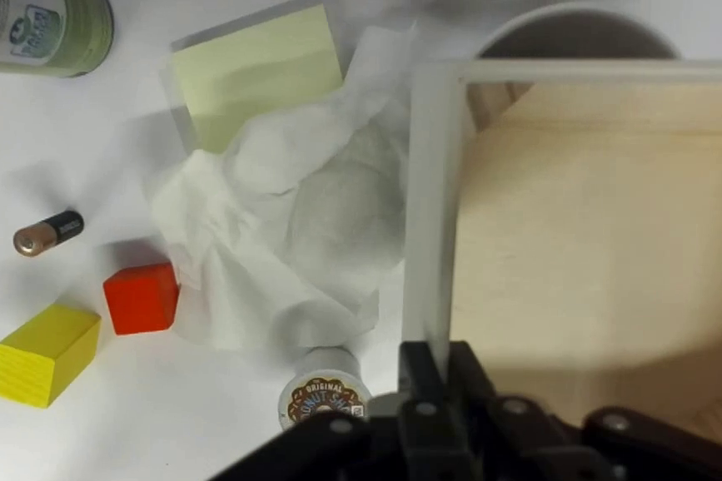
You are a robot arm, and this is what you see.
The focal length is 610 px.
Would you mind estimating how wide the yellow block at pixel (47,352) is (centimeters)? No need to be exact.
4 cm

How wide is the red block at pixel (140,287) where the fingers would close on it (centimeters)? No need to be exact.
4 cm

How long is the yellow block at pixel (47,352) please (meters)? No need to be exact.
0.06 m

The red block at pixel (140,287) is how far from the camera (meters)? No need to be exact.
0.30 m

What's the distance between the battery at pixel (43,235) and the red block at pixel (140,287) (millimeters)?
49 mm

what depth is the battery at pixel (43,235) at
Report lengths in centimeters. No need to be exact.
28 cm

